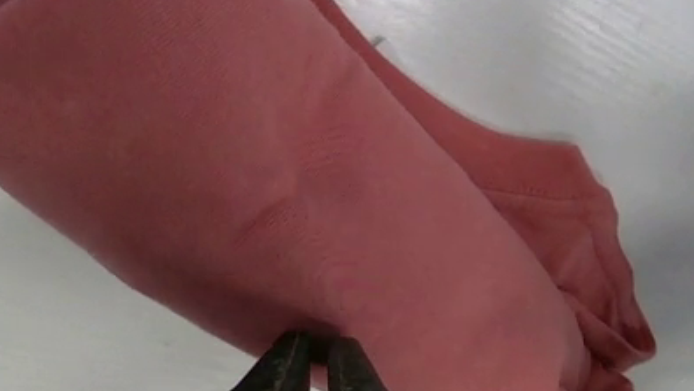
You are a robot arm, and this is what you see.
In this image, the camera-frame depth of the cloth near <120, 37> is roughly 5.1 inches.
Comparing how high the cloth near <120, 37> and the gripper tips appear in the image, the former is higher.
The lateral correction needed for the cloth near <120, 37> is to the left.
